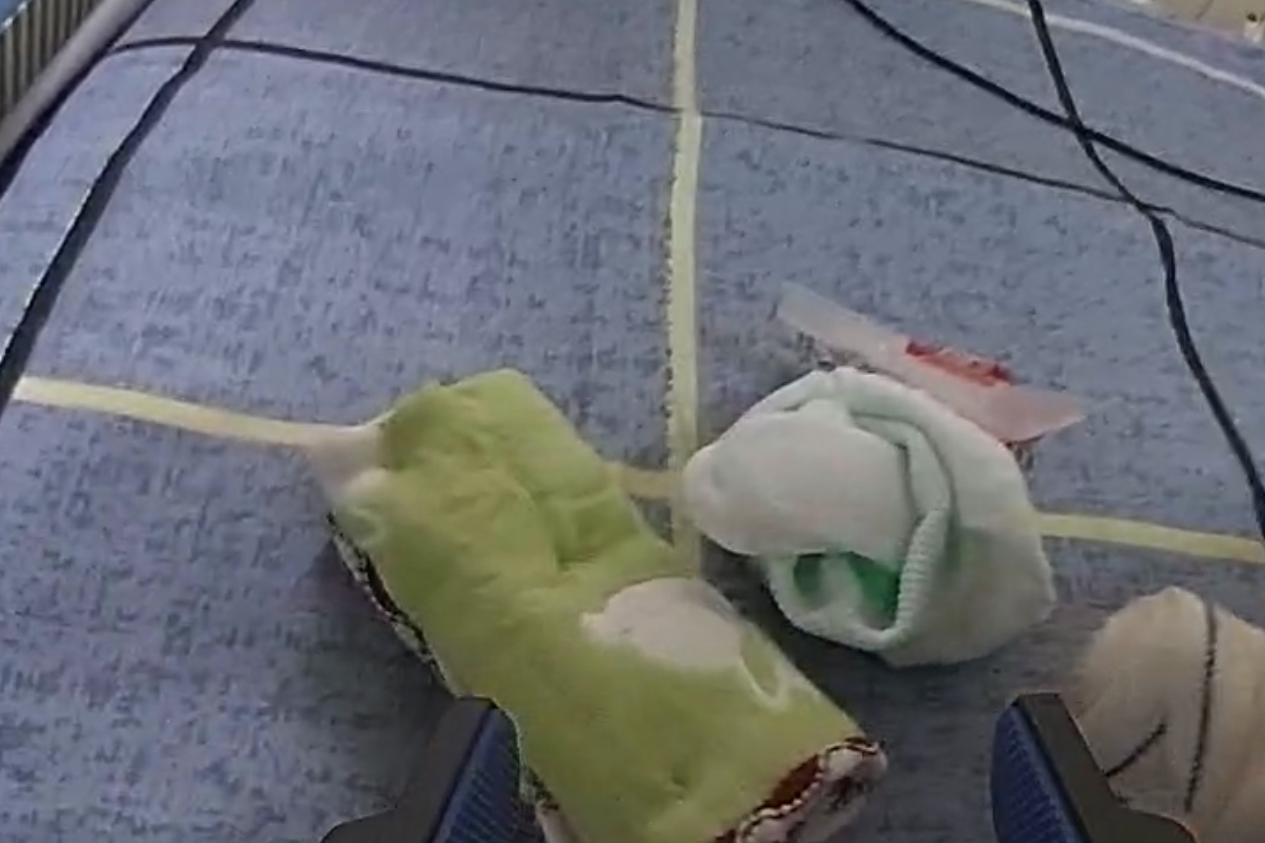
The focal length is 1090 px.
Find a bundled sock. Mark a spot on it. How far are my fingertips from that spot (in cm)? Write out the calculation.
Where the fingertips would meet: at (746, 723), depth ≈ 13.1 cm
Bundled sock: at (877, 531), depth ≈ 20.0 cm
Forward = object depth − fingertip depth = 20.0 − 13.1 = 6.9 cm
Right of the fingertips ≈ 2.4 cm
Down from the fingertips ≈ -1.8 cm
Straight-line distance = √(forward² + right² + down²) = √(6.9² + 2.4² + (-1.8)²) = 7.5 cm
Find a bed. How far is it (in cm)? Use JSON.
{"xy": [930, 159], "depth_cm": 35.9}
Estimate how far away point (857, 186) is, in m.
0.335
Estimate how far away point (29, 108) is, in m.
0.297
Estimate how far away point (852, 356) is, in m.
0.226
